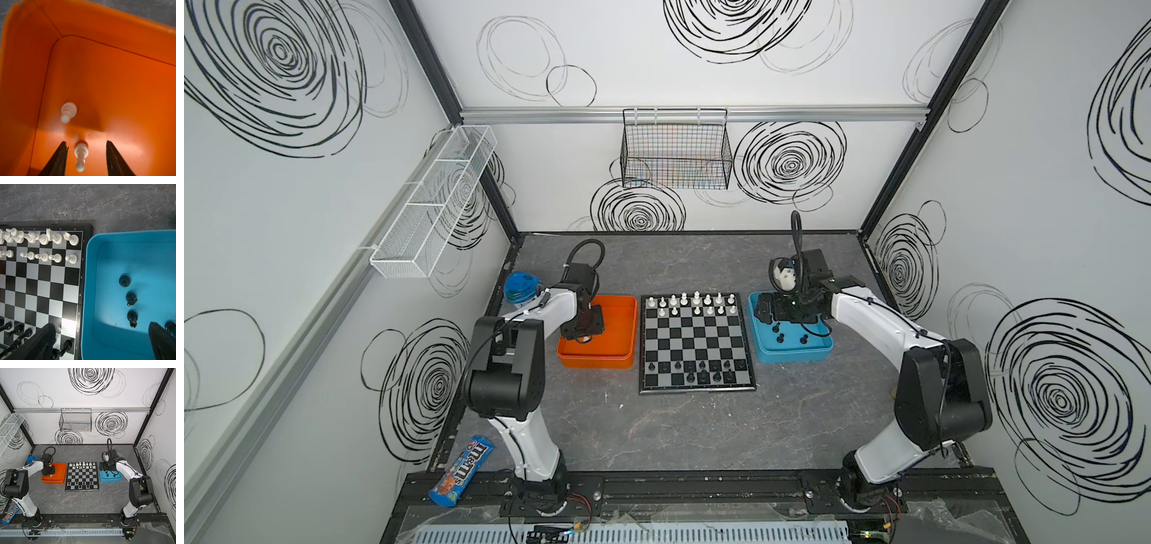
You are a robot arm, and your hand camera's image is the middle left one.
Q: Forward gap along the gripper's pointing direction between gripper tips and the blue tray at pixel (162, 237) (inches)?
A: 3.0 in.
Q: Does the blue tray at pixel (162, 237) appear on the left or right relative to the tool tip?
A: Right.
